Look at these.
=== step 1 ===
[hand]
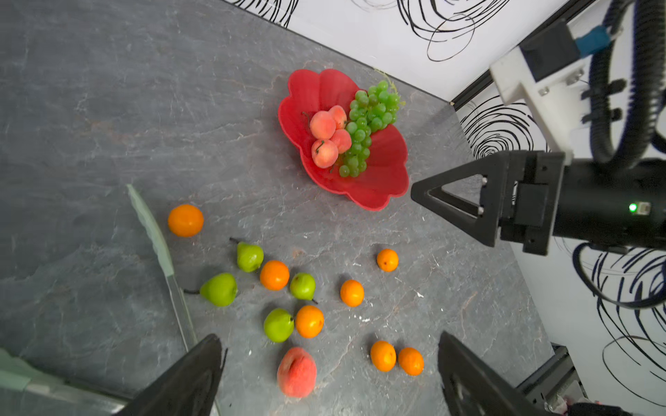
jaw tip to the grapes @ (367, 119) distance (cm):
40.4
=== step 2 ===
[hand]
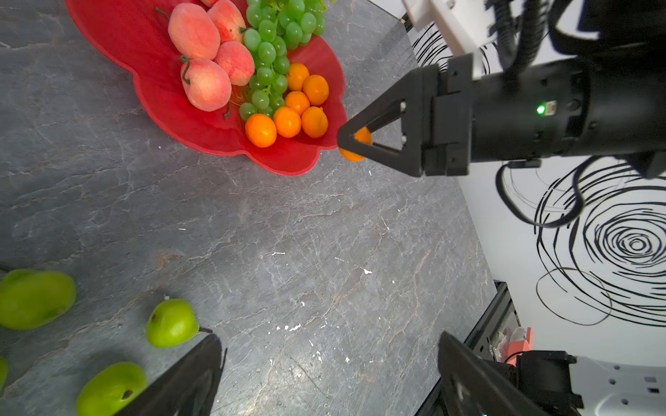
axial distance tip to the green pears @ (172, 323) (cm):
4.9
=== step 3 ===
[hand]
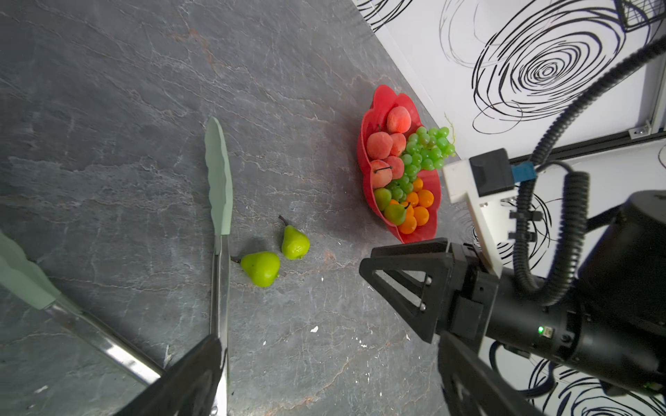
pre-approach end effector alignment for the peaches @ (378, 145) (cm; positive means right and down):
(+7.6, -0.8)
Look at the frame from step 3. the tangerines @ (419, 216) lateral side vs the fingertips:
right
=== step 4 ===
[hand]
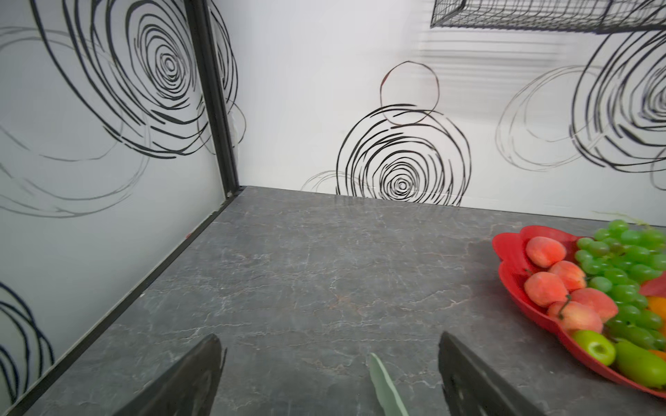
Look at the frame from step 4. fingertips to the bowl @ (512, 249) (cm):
37.7
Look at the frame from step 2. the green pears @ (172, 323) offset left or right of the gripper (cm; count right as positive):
-10.9
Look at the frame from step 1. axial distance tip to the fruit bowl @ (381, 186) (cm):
32.3
